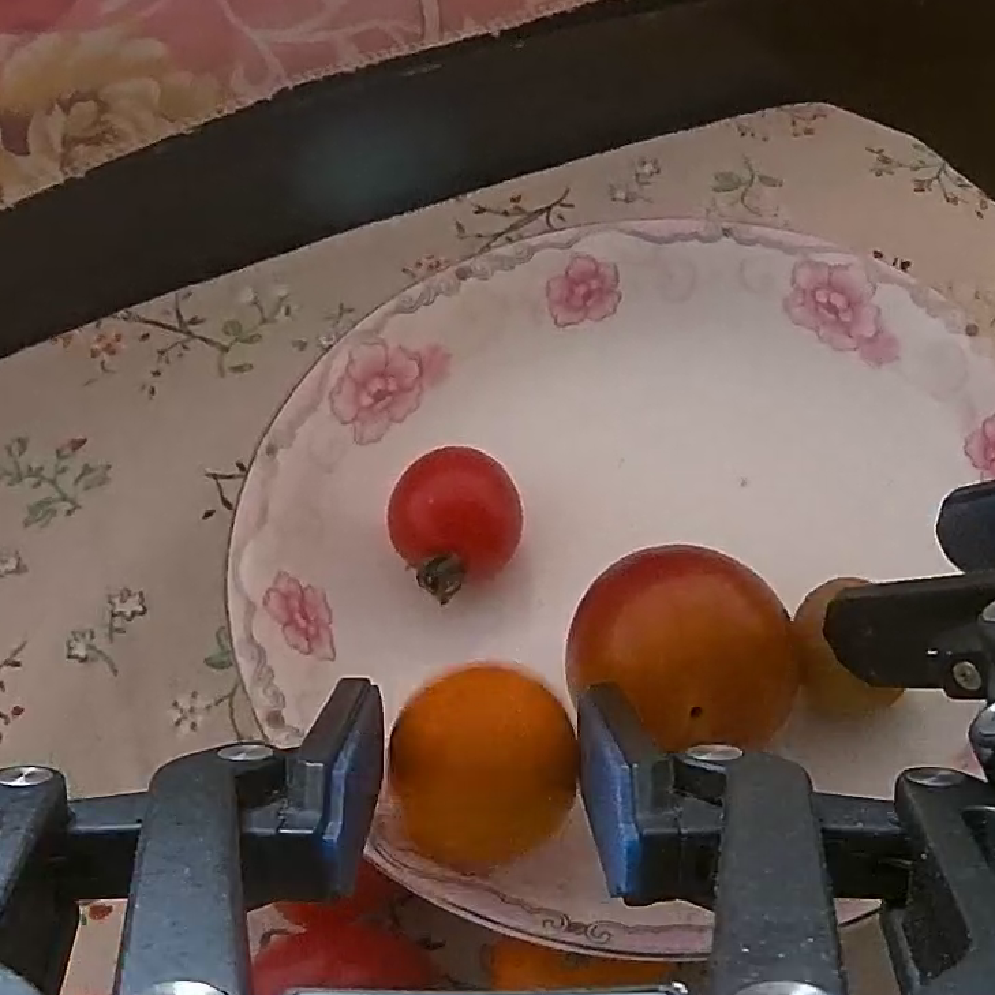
To stack the small red tomato seen at (456, 513) on top of the large red-orange tomato seen at (681, 650), which way across the picture must the small red tomato seen at (456, 513) be moved, left or right?
right
If the arm slides the large red-orange tomato seen at (681, 650) to the right in the image, does that move it away from or toward the orange fruit seen at (483, 739)?
away from
Suppose you skip the orange fruit seen at (483, 739) except when it is farther from the camera than the small red tomato seen at (456, 513). Do you skip the orange fruit seen at (483, 739)?
yes
Were both items moved onto the same ray from the camera without changing their distances, which would be the occluded one, the orange fruit seen at (483, 739) or the small red tomato seen at (456, 513)?
the small red tomato
